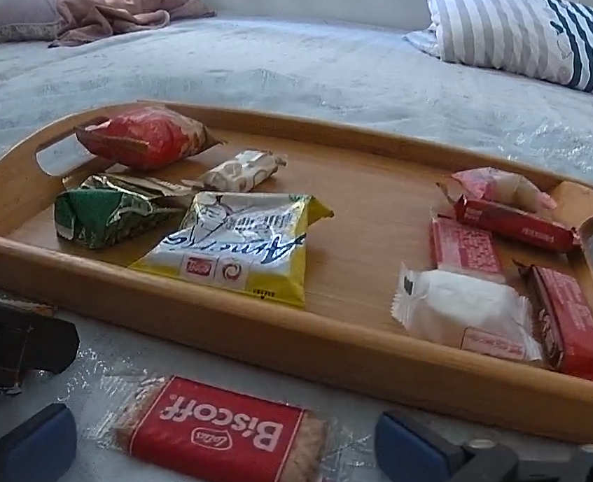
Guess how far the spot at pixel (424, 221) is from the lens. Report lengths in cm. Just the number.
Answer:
30.2
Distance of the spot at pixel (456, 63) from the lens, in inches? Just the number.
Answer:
42.2
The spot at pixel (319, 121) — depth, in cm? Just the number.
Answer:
40.3
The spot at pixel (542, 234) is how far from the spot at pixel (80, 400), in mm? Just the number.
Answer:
249
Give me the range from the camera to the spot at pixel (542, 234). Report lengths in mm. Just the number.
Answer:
275
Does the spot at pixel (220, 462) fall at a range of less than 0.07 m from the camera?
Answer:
No.
